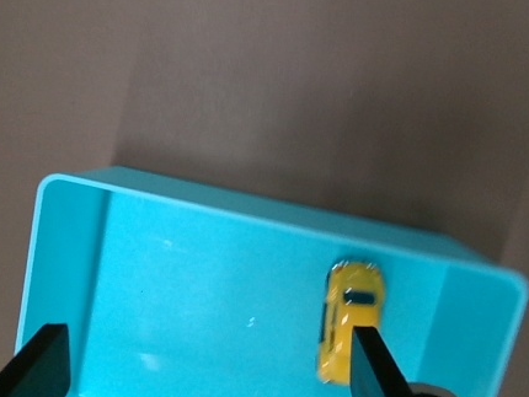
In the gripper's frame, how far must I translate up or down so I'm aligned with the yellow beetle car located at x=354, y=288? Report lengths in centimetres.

6.2 cm down.

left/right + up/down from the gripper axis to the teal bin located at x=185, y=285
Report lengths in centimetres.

4.0 cm left and 7.4 cm down.

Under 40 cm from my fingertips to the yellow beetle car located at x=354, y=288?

Yes.

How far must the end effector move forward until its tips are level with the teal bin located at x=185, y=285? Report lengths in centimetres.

About 24.7 cm.

